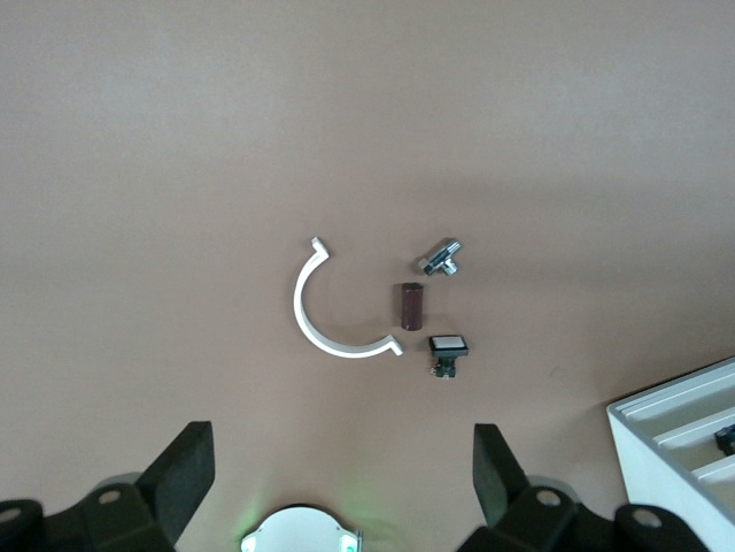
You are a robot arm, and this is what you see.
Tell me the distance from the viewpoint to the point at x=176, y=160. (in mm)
544 mm
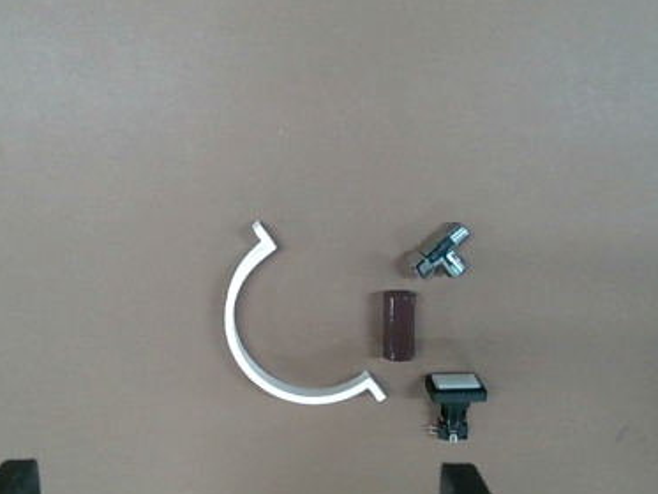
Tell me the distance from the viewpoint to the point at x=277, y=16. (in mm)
596 mm
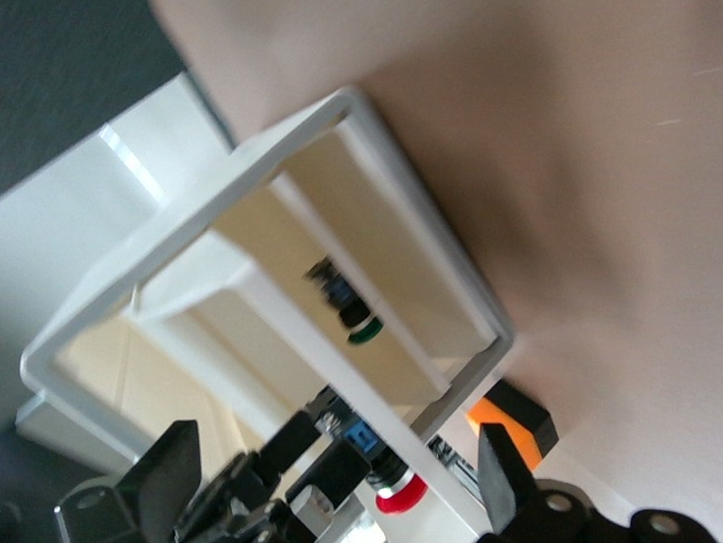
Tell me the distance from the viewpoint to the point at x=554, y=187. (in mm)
267 mm
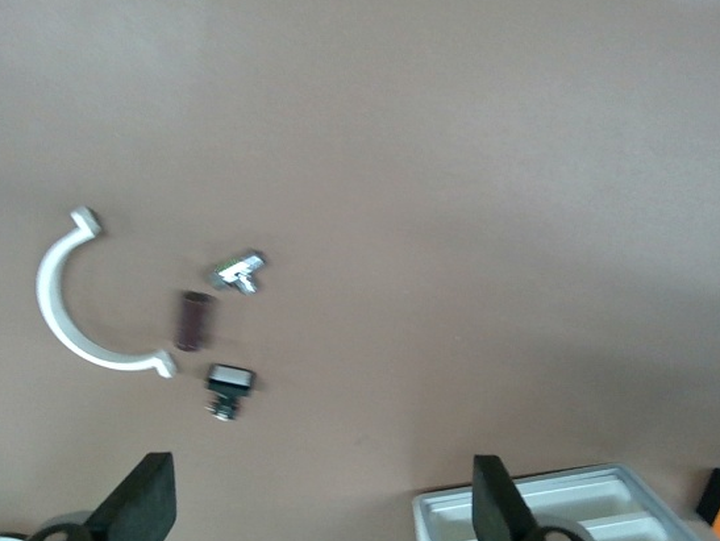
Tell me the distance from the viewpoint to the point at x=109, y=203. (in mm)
530 mm
